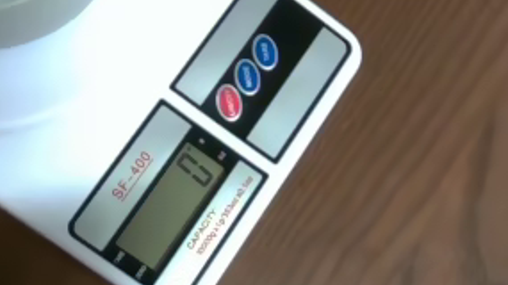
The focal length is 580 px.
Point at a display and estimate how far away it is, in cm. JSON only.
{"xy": [188, 180], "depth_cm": 24.0}
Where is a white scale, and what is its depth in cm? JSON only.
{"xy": [129, 127], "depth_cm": 23.8}
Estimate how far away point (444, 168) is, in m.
0.271
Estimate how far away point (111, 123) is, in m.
0.237
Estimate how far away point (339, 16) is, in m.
0.281
